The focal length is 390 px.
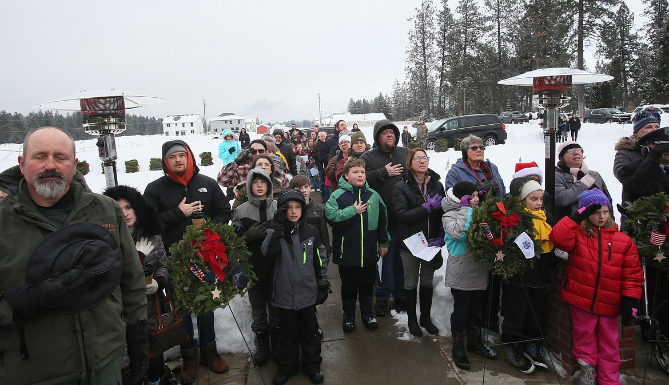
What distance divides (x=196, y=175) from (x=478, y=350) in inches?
129

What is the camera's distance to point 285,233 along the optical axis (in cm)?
353

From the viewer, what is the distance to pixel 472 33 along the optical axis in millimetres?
42531

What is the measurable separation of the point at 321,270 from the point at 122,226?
1.82 metres

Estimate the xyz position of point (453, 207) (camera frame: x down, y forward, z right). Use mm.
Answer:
(147, 3736, 1132)

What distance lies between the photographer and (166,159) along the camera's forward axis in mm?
3783

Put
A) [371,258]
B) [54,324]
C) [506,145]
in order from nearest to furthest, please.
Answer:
[54,324]
[371,258]
[506,145]

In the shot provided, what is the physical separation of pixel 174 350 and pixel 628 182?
192 inches

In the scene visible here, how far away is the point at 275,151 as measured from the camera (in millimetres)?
7074

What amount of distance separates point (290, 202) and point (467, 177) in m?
1.90

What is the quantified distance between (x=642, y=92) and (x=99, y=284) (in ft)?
154

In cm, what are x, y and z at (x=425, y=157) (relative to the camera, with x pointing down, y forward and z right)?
(-37, 418, 97)

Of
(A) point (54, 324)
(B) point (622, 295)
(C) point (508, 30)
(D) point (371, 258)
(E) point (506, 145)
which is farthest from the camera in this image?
(C) point (508, 30)

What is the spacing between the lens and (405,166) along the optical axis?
4.60m

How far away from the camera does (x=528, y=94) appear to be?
51.9 m

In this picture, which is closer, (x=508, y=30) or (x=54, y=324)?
(x=54, y=324)

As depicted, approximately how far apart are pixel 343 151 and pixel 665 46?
38276 mm

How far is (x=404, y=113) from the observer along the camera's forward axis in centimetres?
7956

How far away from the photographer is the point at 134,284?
7.82ft

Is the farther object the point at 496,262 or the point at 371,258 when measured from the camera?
the point at 371,258

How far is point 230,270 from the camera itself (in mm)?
3195

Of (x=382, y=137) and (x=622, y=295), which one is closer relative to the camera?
(x=622, y=295)

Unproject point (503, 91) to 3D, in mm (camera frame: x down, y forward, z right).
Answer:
(-13461, 52375, 22600)
